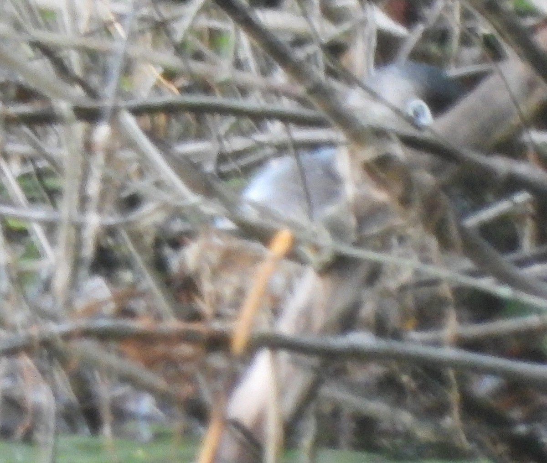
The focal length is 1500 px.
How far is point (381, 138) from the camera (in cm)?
95.7
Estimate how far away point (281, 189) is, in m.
1.32
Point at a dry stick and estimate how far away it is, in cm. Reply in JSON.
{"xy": [260, 290], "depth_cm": 89.4}
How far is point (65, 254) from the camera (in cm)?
116.1
